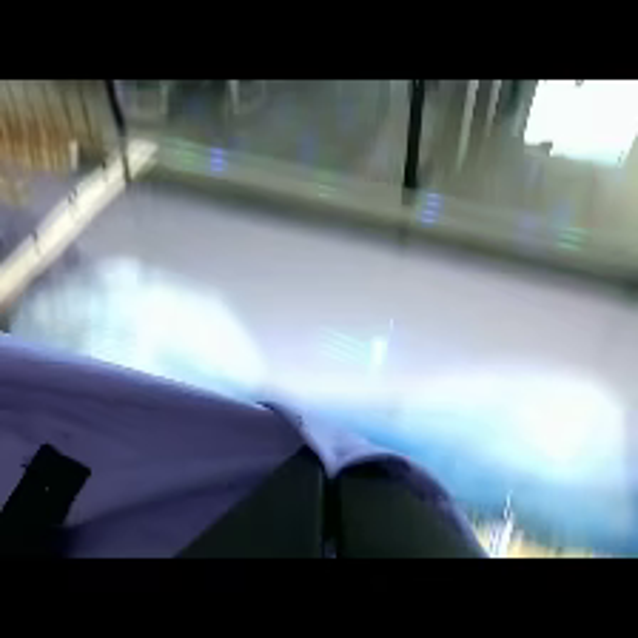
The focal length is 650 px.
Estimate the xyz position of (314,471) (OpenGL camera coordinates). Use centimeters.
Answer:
(0.8, -2.5, -14.1)

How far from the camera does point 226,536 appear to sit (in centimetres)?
11.0

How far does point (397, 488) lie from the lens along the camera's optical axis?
131mm

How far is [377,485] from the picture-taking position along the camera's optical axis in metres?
0.132

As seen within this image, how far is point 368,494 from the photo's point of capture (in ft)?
0.420

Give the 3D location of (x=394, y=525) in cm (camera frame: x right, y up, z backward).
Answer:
(2.1, -3.0, -11.4)

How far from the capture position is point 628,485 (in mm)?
739

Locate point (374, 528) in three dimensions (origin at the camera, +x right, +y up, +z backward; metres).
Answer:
(0.017, -0.030, -0.114)

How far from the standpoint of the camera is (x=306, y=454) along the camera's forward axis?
5.97 inches

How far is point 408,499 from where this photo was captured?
0.411 ft

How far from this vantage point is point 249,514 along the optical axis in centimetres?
11.8

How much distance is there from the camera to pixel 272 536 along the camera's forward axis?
0.110m
